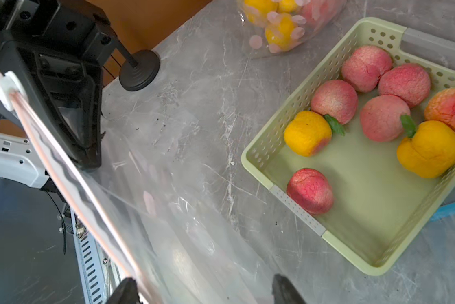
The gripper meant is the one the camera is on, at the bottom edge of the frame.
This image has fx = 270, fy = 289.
Estimate the straight-line distance from the gripper tips to the pale green basket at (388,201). Report lengths in centimeters. Round it. Leave out the unit.
Answer: 38
